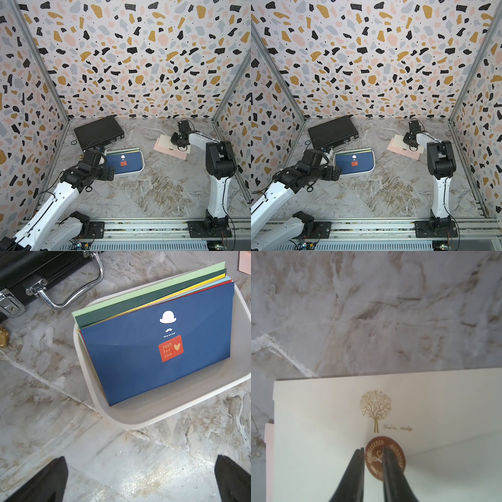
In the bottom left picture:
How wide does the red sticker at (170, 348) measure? 1.0in
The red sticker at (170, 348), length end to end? 1.4in
